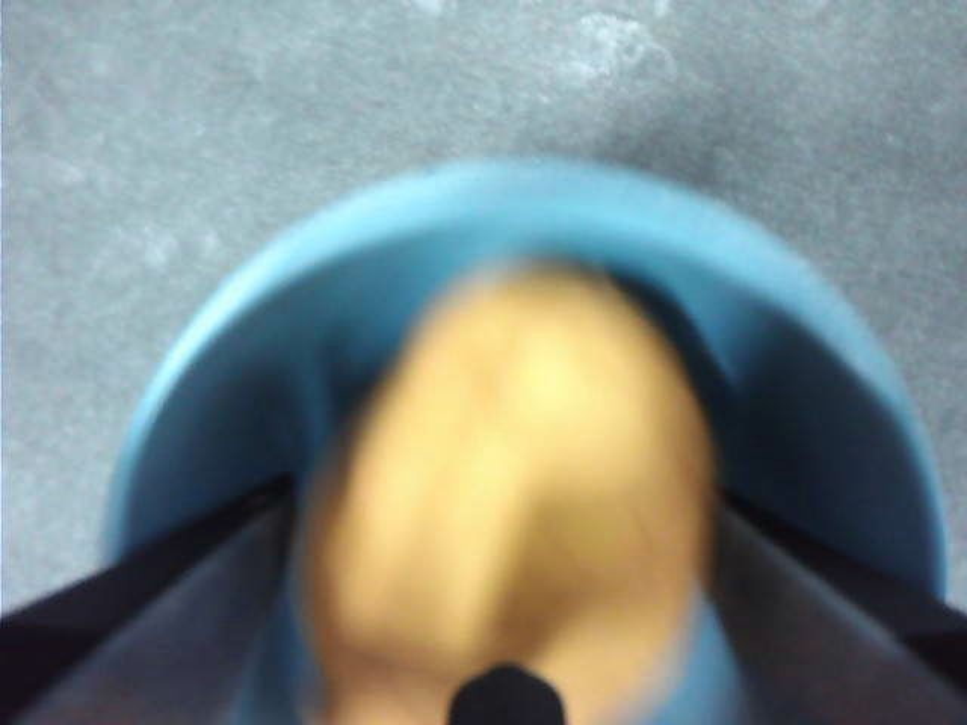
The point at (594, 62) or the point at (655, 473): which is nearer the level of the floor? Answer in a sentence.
The point at (594, 62) is lower.
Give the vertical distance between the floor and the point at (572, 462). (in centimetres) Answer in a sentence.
It's 6.4 cm up.
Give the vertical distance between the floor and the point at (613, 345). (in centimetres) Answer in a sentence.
It's 5.6 cm up.
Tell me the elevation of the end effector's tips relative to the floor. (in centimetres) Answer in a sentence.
The tips are 2.7 cm up.
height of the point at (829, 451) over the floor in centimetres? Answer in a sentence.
It's 4.7 cm up.
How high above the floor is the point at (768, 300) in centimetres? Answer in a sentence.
It's 4.3 cm up.
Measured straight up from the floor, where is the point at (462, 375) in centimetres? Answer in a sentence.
Its height is 6.0 cm.
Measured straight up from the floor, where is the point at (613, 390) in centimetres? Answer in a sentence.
Its height is 6.0 cm.
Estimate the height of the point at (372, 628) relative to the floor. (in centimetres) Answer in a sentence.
Its height is 6.4 cm.
